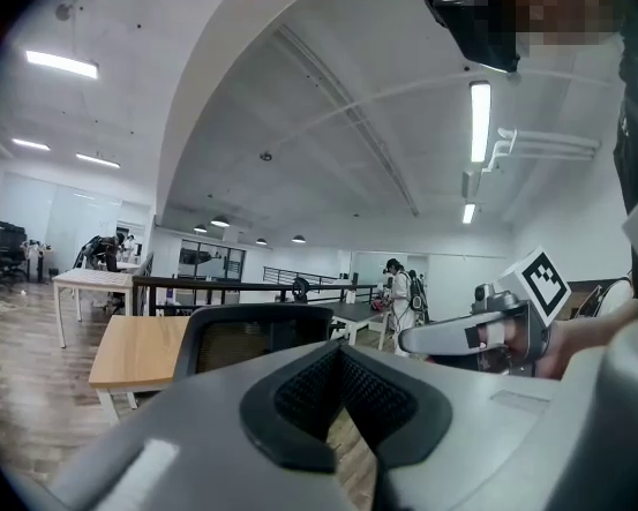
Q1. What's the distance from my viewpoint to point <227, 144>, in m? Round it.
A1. Roughly 3.12 m

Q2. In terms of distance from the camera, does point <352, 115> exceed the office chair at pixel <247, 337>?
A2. Yes

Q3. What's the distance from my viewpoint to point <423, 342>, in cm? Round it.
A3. Roughly 15 cm

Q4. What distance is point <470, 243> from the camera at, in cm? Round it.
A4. Roughly 409 cm

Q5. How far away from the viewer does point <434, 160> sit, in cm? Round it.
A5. Roughly 261 cm

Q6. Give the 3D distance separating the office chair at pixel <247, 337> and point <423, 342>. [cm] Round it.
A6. Roughly 27 cm

